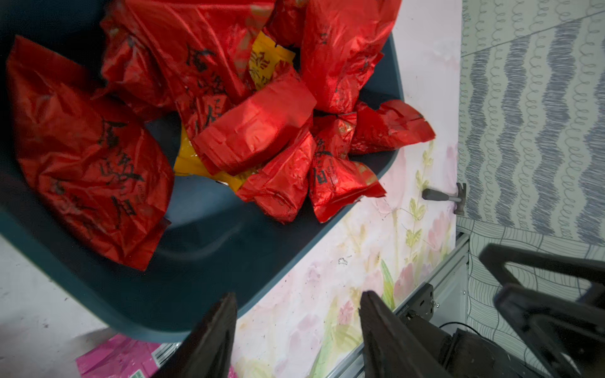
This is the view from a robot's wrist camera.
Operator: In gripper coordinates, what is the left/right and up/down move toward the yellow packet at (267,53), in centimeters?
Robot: 2.2 to the left, 9.8 up
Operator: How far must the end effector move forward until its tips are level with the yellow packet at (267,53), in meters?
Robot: 0.117
